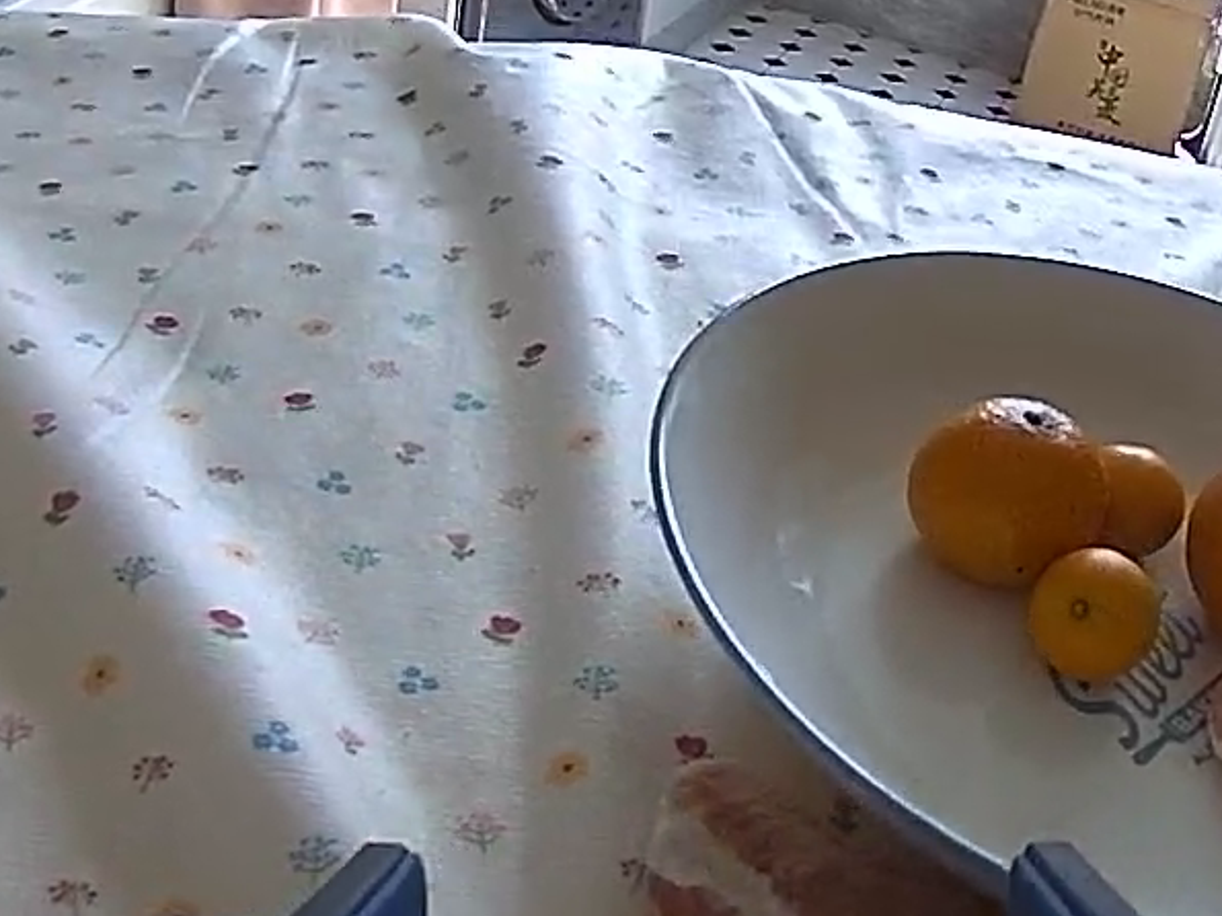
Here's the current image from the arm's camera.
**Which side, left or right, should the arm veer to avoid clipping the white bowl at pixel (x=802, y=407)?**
left

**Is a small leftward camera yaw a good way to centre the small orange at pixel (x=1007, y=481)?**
no

